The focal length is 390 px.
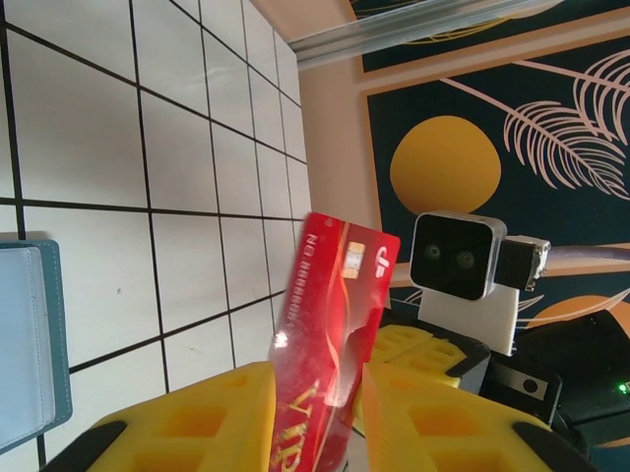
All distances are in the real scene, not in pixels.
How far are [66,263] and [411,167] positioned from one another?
1.863 ft

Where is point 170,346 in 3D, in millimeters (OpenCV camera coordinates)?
(-114, 87, 312)

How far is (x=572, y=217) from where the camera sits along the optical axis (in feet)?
1.99

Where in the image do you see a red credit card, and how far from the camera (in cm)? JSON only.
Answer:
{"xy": [340, 285], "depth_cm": 11.2}

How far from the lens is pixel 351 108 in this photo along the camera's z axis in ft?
2.34

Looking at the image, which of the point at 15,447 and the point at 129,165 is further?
the point at 129,165

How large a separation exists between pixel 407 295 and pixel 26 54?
0.60 meters

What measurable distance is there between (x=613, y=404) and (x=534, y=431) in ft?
0.73

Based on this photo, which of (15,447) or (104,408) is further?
(104,408)

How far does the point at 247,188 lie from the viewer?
46.4cm

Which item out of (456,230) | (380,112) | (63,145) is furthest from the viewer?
(380,112)

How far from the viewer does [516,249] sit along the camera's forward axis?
19.1cm

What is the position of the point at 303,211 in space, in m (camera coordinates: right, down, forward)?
(-0.015, -0.043, 0.638)

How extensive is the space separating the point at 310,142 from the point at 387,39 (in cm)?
22.2

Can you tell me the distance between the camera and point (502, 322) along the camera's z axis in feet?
0.65

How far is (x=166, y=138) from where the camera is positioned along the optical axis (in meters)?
0.33

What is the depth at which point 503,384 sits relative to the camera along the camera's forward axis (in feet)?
0.62

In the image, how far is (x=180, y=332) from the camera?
0.33m
